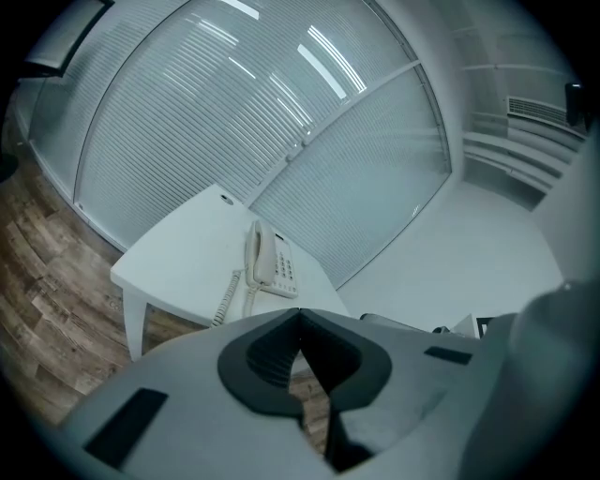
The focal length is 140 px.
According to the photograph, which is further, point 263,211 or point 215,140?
point 263,211

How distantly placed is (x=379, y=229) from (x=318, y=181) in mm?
650

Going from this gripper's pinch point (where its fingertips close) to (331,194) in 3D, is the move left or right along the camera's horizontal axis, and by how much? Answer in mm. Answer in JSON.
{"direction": "right", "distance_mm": 174}

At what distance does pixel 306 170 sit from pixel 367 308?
44.37 inches

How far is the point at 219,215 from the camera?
421 millimetres

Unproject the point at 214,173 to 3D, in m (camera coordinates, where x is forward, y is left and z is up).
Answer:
(0.570, 0.403, 0.309)

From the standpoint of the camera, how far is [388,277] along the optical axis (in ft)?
3.432

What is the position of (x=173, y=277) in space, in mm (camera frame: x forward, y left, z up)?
(166, 188, -57)

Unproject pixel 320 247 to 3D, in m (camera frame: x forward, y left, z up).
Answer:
(0.966, -0.137, -0.052)

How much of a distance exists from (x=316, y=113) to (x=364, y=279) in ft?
4.092

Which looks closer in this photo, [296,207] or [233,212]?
[233,212]

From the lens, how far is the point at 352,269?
3.903ft

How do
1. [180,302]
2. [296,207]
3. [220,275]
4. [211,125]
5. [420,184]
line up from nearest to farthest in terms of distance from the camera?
[180,302] → [220,275] → [211,125] → [296,207] → [420,184]

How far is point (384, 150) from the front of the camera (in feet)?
2.371

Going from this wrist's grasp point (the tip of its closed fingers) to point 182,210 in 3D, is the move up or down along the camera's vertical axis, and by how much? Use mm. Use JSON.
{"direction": "up", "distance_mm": 124}

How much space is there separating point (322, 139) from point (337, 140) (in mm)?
92

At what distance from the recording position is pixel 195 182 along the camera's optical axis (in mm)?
558

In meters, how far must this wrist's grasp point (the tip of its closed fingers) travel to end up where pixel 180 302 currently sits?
0.179

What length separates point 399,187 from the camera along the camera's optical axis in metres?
0.886

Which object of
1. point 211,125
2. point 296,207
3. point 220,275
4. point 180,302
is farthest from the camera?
point 296,207

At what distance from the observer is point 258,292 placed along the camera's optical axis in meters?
0.306

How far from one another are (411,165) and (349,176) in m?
0.564

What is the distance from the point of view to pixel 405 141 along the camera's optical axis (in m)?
0.713

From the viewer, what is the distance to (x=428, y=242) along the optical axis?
37.28 inches

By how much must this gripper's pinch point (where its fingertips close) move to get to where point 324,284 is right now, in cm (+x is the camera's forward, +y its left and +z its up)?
(61.9, -12.3, -18.7)

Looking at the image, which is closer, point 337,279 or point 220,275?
point 220,275

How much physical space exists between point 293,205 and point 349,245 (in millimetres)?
532
